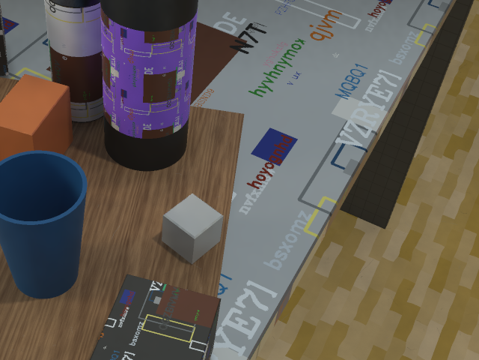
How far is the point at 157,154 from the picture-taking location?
65.6 cm

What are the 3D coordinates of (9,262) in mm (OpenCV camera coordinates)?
(-167, 60, 540)

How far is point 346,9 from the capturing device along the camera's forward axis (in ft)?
2.928

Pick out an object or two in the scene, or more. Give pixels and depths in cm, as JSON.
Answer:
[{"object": "cube", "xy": [191, 228], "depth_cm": 58.4}]

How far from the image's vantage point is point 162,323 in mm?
486

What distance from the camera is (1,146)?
61.4cm

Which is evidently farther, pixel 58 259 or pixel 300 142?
pixel 300 142

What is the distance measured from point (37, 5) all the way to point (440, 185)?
1.102 meters

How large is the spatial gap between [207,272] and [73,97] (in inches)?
8.22

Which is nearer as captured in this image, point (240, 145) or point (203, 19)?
point (240, 145)

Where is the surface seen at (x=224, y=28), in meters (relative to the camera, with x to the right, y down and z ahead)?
(-0.017, -0.169, 0.837)

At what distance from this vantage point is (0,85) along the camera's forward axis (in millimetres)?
727

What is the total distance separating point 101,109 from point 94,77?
42 millimetres

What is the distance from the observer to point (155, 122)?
62.8 centimetres

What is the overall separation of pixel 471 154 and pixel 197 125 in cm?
119.4

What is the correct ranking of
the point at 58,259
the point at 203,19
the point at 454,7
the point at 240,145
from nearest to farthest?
the point at 58,259, the point at 240,145, the point at 203,19, the point at 454,7

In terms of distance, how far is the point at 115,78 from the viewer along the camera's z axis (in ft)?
1.980

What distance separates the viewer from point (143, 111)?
0.618m
